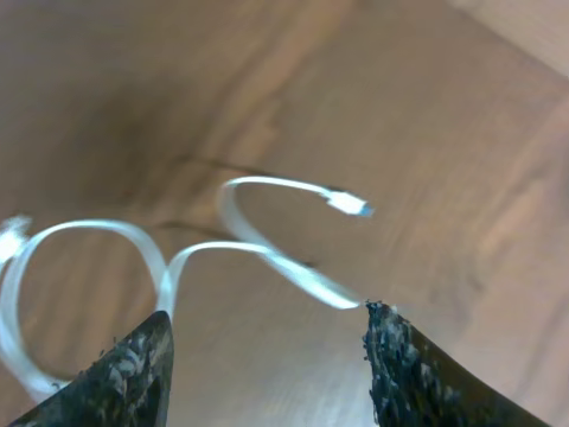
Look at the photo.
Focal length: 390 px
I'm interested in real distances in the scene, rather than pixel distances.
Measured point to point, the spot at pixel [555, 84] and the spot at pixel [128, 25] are 0.340 meters apart.
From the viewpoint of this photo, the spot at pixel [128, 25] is 0.285 meters away.
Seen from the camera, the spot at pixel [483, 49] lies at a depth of 0.319 meters.
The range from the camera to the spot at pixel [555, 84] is 0.319 meters.
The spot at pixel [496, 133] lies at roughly 0.303 meters from the camera.
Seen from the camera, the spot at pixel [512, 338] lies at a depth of 0.269 meters.
